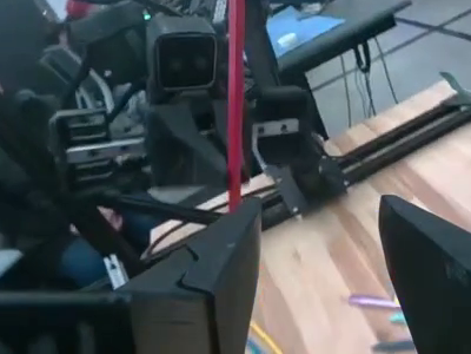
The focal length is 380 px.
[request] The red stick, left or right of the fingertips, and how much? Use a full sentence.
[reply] Compared with the fingertips, the red stick sits off to the side by 37 mm to the left.
